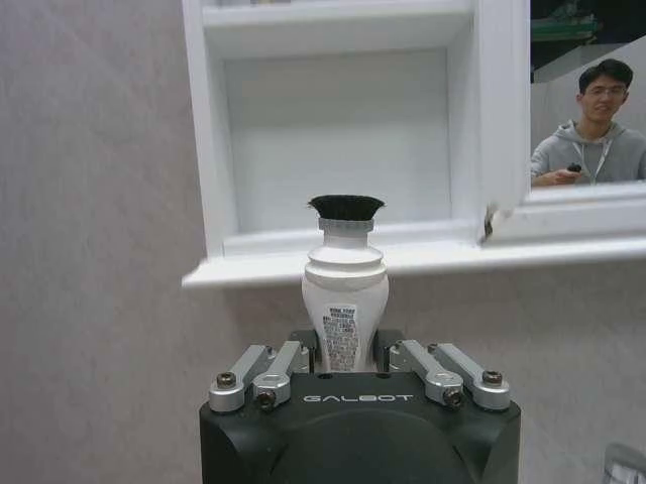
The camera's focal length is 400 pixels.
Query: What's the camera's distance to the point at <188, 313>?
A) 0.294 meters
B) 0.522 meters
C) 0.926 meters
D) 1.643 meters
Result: B) 0.522 meters
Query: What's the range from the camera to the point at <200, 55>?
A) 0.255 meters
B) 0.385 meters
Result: B) 0.385 meters
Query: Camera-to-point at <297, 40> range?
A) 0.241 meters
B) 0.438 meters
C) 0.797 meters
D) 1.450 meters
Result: B) 0.438 meters
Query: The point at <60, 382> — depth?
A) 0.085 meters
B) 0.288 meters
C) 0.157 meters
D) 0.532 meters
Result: D) 0.532 meters
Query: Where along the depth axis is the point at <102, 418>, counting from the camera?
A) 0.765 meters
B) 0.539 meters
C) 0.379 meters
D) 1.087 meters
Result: B) 0.539 meters
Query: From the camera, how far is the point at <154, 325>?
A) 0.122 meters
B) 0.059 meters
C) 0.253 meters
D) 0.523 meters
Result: D) 0.523 meters
